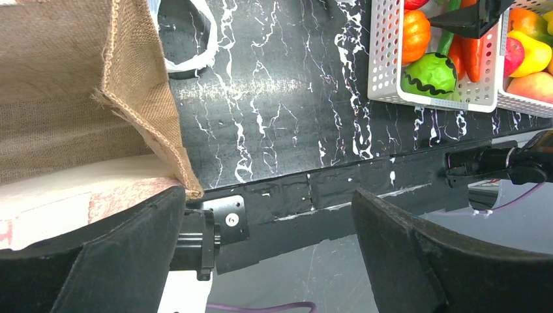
**farther from camera: pixel column 527, row 39 or pixel column 158, row 122?**
pixel column 527, row 39

**Who's closer to the camera, pixel column 239, row 60 or pixel column 457, row 152?**
pixel column 239, row 60

**At what distance from the camera does pixel column 282, row 126 appear?**
around 17.3 inches

